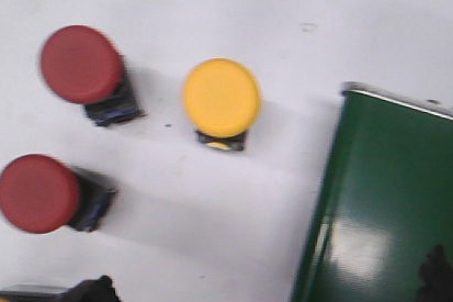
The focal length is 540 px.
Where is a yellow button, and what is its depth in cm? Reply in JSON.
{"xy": [222, 91], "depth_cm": 26.0}
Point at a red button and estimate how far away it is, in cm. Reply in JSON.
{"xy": [80, 63], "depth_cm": 25.9}
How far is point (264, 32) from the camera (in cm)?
34.0
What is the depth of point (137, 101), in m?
0.309
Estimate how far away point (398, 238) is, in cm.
26.6
